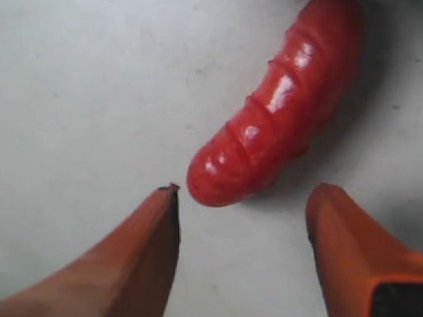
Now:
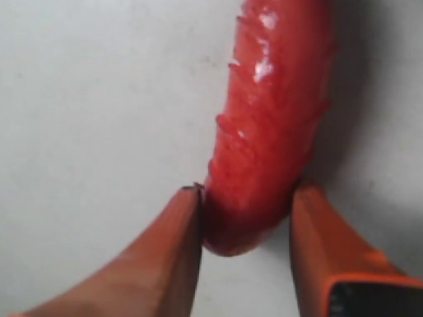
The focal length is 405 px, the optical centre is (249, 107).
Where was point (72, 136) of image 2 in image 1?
[101, 159]
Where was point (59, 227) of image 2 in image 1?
[91, 238]
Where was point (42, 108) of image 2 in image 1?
[79, 138]
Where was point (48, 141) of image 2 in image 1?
[83, 164]
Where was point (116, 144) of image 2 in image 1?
[135, 162]
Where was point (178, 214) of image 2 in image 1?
moved
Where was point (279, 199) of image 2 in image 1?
moved
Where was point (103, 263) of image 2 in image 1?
hidden
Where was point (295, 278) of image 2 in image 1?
on the gripper
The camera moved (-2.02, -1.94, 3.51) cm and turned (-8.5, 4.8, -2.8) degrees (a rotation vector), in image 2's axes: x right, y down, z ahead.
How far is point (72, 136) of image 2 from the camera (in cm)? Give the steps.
Same point in image 1: (101, 159)
Lens distortion: small
With the camera's turn undone = (101, 159) rotated by (8.5, -4.8, 2.8) degrees = (61, 91)
Disparity in y = 91 − 136 = -45 px
Pixels from centre = 91 − 107 = -16 px
Depth = (focal length × move down − pixels from centre × move ahead) / disparity = (405 × (-1.94) − (-16) × 3.51) / (-45) = (-785.7 − (-56.16)) / (-45) = -729.54 / (-45) = 16.2 cm
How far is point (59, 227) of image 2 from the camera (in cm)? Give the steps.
Same point in image 1: (91, 238)
Lens distortion: small
With the camera's turn undone = (91, 238) rotated by (8.5, -4.8, 2.8) degrees = (52, 169)
Disparity in y = 169 − 227 = -58 px
Pixels from centre = 169 − 107 = 62 px
Depth = (focal length × move down − pixels from centre × move ahead) / disparity = (405 × (-1.94) − 62 × 3.51) / (-58) = (-785.7 − 217.62) / (-58) = -1003.32 / (-58) = 17.3 cm
